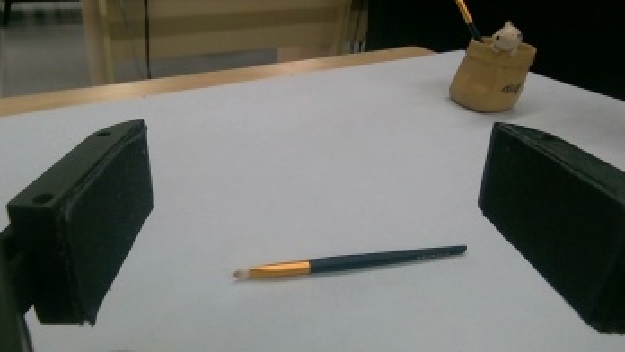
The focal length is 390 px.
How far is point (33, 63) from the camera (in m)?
2.387
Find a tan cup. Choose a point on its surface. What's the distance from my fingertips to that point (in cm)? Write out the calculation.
Where the fingertips would meet: pixel (311, 143), depth ≈ 11.2 cm
Tan cup: pixel (491, 72), depth ≈ 45.1 cm
Ahead = object depth - fingertip depth = 45.1 - 11.2 = 33.9 cm
Right of the fingertips ≈ 24.0 cm
Down from the fingertips ≈ -7.6 cm
Distance = sqrt(ahead^2 + right^2 + down^2) = sqrt(33.9^2 + 24.0^2 + (-7.6)^2) = 42.2 cm
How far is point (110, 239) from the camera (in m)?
0.080
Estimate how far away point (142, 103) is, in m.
0.418
